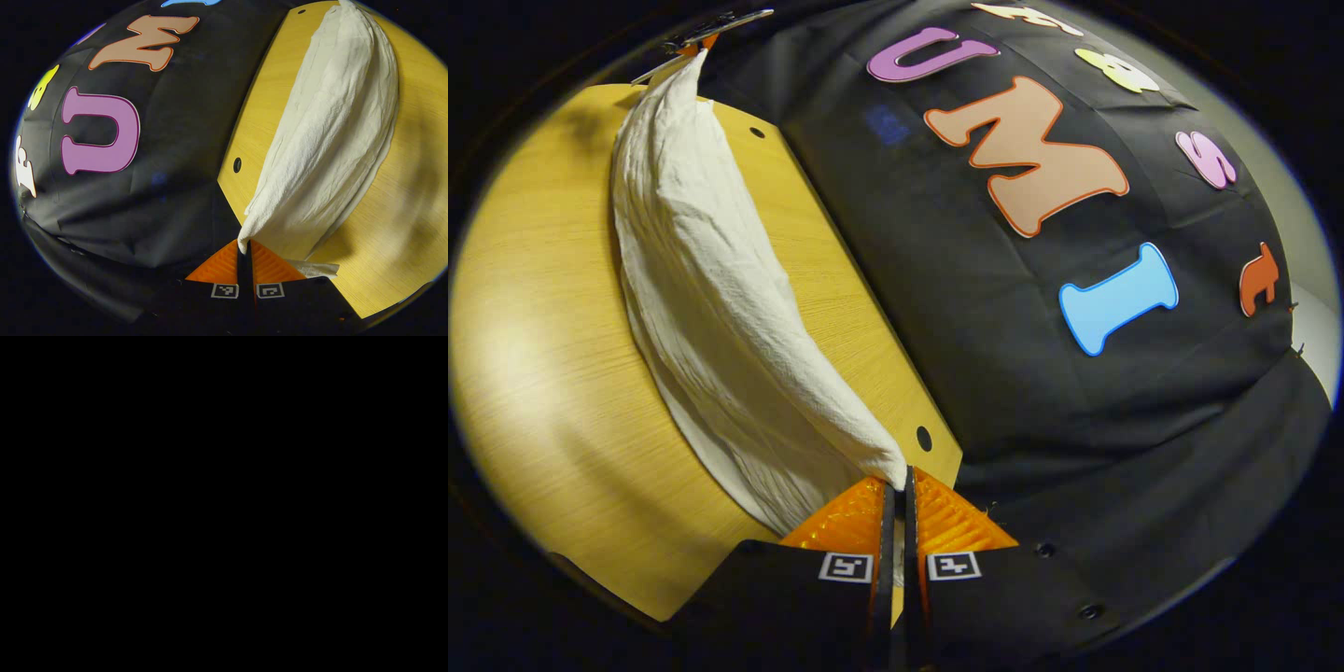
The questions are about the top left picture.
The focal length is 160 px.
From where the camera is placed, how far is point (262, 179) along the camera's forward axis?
394mm

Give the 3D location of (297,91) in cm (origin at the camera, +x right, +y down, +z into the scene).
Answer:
(16.3, -20.6, 30.4)

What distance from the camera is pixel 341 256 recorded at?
151mm

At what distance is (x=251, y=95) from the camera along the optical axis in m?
0.530

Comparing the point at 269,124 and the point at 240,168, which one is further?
the point at 240,168

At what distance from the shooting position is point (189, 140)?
1.734ft

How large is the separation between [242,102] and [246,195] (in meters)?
0.385

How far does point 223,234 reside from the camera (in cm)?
68.3

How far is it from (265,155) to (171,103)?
1.099ft

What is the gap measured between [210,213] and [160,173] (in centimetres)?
28.5

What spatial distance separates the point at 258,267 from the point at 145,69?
548mm

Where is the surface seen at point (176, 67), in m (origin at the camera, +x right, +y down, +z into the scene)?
(-0.157, -0.342, 0.380)

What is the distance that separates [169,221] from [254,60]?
30.32 inches

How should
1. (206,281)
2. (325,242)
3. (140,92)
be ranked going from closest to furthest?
(206,281) → (325,242) → (140,92)

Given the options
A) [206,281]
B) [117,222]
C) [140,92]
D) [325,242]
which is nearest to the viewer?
[206,281]

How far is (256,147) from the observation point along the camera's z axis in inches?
17.91

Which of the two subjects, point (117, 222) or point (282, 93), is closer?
point (282, 93)

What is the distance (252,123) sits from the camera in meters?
0.496

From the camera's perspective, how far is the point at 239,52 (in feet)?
1.386

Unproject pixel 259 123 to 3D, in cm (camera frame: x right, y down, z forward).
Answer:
(10.5, -15.4, 46.0)

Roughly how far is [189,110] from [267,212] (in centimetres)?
45.8

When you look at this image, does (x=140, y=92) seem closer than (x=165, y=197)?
Yes

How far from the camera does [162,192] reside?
549mm
